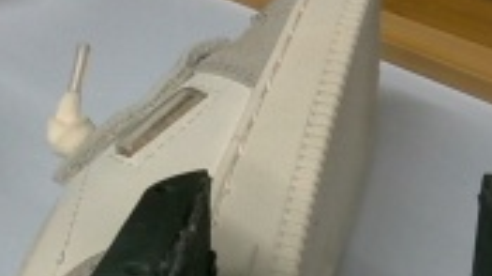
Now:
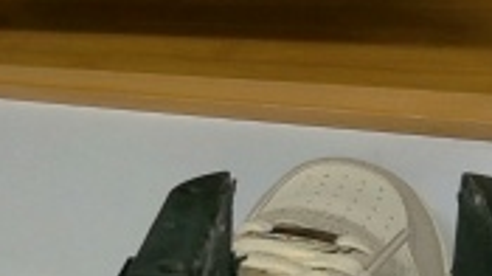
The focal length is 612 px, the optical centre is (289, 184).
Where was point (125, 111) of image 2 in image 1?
[440, 85]
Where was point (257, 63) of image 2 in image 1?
out of view
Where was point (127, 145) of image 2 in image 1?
[448, 136]
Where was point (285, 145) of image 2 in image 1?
out of view
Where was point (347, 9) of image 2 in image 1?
out of view
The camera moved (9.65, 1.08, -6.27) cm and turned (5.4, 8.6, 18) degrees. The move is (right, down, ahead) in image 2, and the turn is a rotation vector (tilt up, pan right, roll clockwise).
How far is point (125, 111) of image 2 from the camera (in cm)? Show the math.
Match in image 1: (440, 85)
Lens distortion: small
With the camera's turn undone = (440, 85) rotated by (-5.4, -8.6, -18) degrees = (318, 118)
Disparity in x = 318 - 125 = 193 px
Pixels from centre = 318 - 289 = 29 px
Depth = (focal length × move right - pixels from centre × move ahead) / disparity = (612 × 9.65 - 29 × (-6.27)) / 193 = (5905.8 - (-181.83)) / 193 = 6087.63 / 193 = 31.5 cm
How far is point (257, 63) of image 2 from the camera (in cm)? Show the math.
Match in image 1: out of view, so can't triangulate
Depth ≈ 31.6 cm
